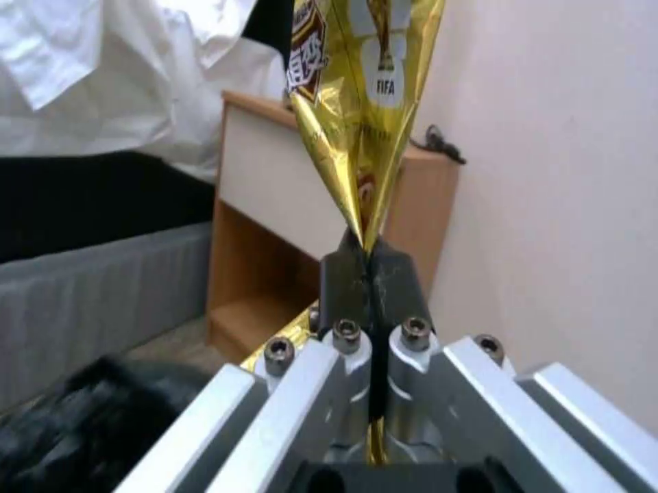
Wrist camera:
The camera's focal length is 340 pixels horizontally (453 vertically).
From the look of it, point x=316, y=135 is 13.0 centimetres from the camera.
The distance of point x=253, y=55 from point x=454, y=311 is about 67.3 centimetres.
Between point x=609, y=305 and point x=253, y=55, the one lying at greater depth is point x=253, y=55.
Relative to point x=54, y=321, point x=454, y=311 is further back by 22.2 centimetres.
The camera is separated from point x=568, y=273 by 64.3 centimetres.
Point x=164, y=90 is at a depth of 51.9 centimetres.
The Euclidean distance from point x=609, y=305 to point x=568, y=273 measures 7.5 centimetres.
